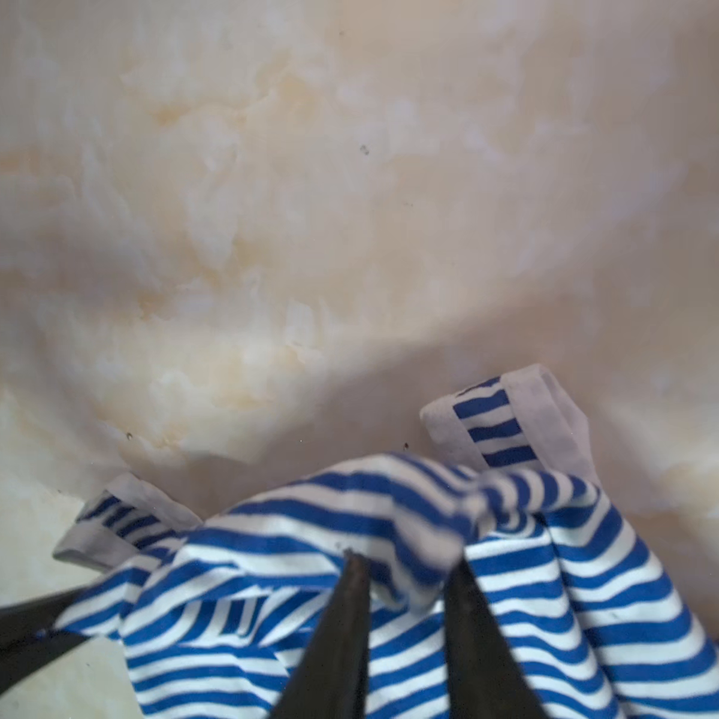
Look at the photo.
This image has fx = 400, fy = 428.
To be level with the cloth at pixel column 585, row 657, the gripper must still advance 0.6 cm.
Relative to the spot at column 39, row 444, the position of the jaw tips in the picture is lower.
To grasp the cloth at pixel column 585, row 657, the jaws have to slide right.
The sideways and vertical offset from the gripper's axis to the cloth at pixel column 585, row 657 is 5.5 cm to the right and 4.5 cm down.
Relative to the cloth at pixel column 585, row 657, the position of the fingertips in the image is higher.
